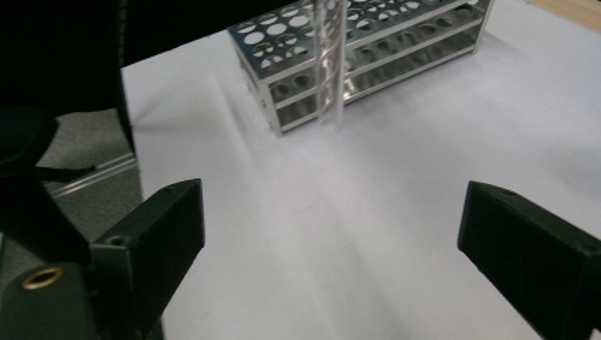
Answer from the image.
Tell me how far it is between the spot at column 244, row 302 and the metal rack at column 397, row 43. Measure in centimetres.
26.6cm.
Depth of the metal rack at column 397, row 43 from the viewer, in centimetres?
29.5cm.
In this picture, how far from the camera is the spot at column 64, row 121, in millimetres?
1492mm.
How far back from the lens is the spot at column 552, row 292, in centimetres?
6.4cm.
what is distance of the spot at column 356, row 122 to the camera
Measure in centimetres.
30.7cm.
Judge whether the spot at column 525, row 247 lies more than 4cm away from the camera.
Yep.
